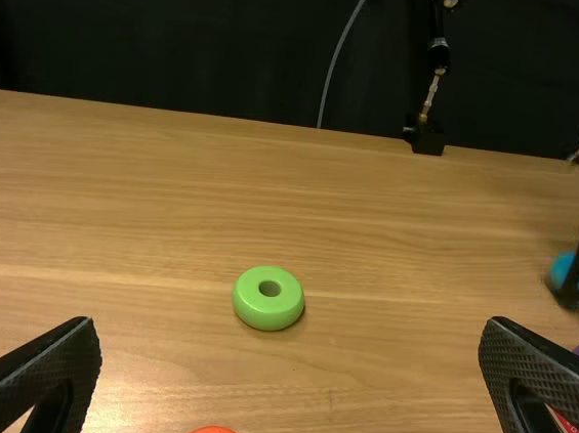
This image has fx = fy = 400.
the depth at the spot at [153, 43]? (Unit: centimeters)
58cm.
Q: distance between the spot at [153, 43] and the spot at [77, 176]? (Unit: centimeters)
28cm.
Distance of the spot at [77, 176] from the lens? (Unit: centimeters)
40cm.
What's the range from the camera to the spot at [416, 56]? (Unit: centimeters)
63cm.
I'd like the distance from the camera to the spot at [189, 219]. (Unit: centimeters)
38cm.
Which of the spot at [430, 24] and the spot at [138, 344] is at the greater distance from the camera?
The spot at [430, 24].
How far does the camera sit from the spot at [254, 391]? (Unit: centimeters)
24cm.
